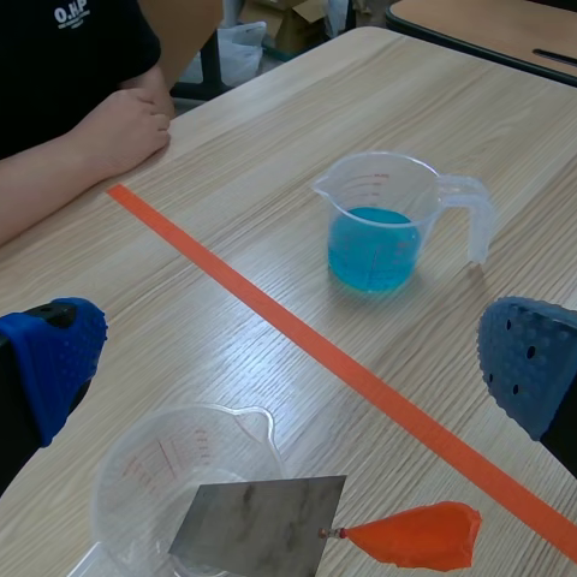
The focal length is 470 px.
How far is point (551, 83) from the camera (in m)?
0.621
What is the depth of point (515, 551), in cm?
27.5
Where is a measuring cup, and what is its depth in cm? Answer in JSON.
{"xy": [388, 197], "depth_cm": 41.4}
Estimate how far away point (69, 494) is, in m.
0.307
